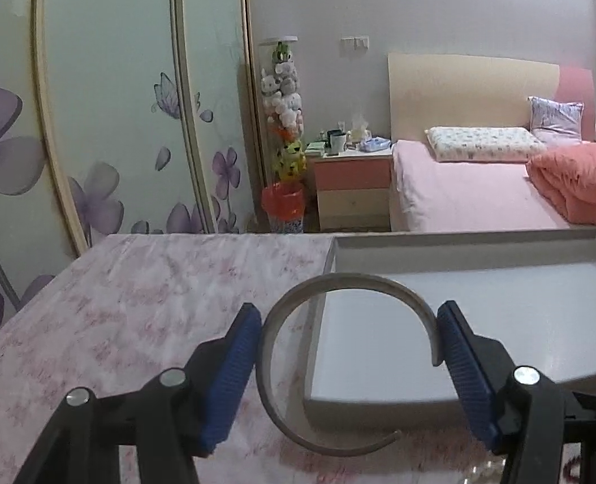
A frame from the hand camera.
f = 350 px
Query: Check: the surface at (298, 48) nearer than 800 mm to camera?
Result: No.
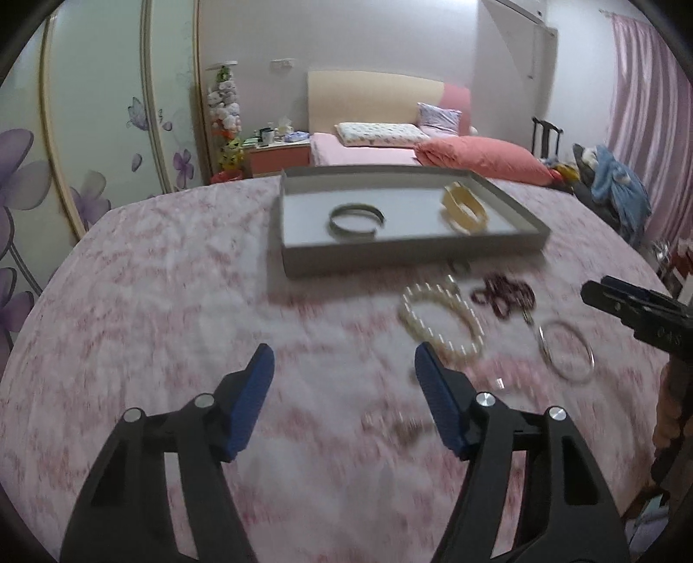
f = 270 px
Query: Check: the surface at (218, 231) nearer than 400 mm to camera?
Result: Yes.
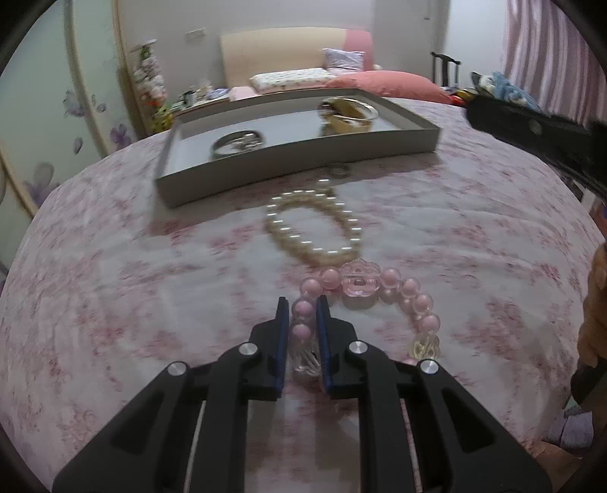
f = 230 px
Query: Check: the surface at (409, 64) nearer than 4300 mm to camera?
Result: Yes.
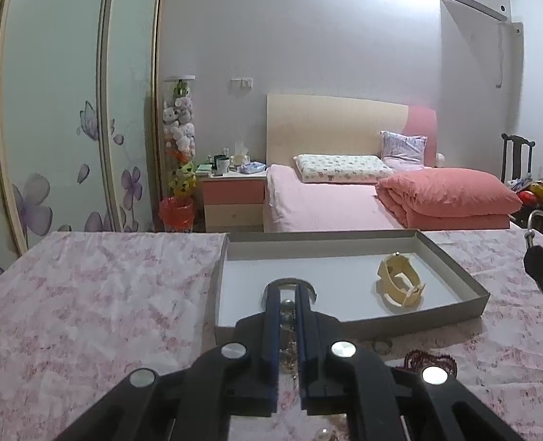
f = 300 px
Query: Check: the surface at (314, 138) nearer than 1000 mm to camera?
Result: No.
